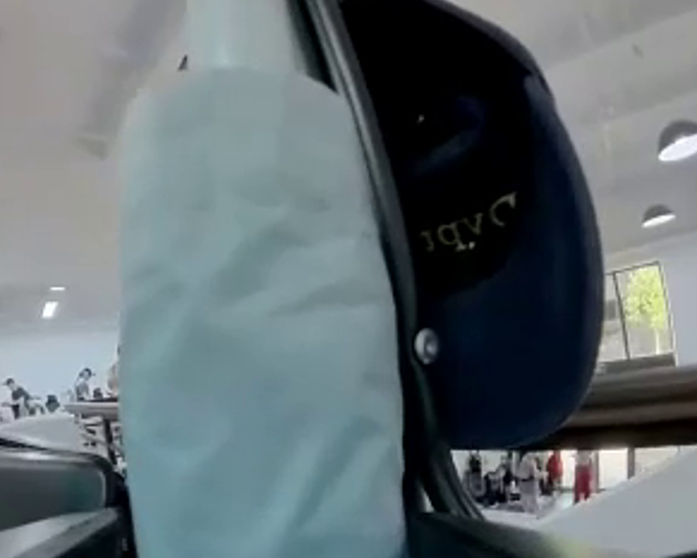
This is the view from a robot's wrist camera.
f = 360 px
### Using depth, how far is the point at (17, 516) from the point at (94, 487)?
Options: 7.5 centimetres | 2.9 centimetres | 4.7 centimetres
2.9 centimetres

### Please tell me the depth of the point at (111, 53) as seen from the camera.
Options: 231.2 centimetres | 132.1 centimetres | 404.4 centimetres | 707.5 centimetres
231.2 centimetres

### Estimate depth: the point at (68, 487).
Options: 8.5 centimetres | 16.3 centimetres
8.5 centimetres

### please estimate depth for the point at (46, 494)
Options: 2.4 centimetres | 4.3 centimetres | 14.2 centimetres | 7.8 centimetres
7.8 centimetres

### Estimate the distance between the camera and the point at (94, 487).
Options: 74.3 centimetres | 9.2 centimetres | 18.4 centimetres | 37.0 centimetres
9.2 centimetres

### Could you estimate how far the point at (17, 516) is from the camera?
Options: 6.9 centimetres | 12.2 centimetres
6.9 centimetres

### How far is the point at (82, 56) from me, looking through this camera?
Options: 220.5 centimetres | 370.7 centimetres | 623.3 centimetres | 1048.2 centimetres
220.5 centimetres

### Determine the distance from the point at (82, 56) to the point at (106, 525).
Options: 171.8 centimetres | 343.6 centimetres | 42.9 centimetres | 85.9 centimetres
343.6 centimetres

